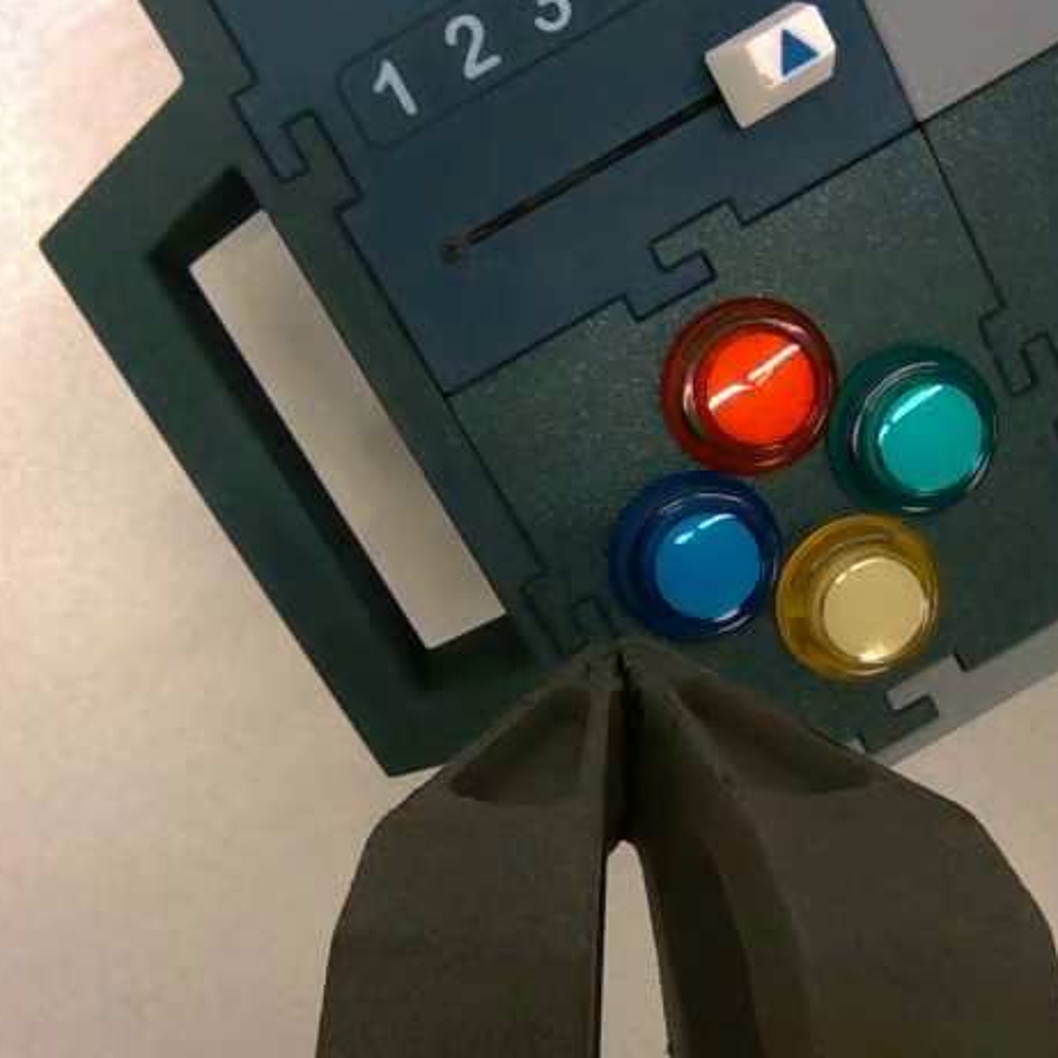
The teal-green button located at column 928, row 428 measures 2.2 centimetres across.
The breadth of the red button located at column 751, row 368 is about 3.1 centimetres.
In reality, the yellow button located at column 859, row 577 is 3.0 centimetres wide.
